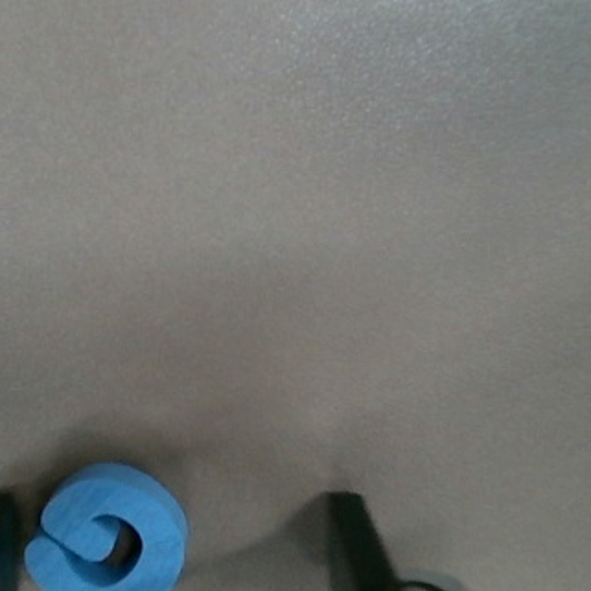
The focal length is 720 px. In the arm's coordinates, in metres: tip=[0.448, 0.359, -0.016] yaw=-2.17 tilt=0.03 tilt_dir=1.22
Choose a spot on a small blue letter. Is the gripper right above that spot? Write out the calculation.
Small blue letter: at (107, 542)
Spot straight below the gripper: (171, 521)
Gap right in the picture ≈ -0.011 m
Gap up in the picture ≈ 0.004 m
Picture right, in the arm's axes = (cos(yaw), sin(yaw)) = (cos(-2.17), sin(-2.17)) = (-0.564, -0.826)
Picture up, in the arm's axes = (-sin(yaw), cos(yaw)) = (0.826, -0.564)
Move = gap right × picture right + gap up × picture up = -0.011 × (-0.564, -0.826) + 0.004 × (0.826, -0.564) = (0.010, 0.007) m
New position = tip + move = (0.448, 0.359) + (0.010, 0.007) = (0.458, 0.366) m
Distance to move = √(0.010² + 0.007²) = 0.012 m
Lined up (within 0.02 m)? 0.012 < 0.02, so yes
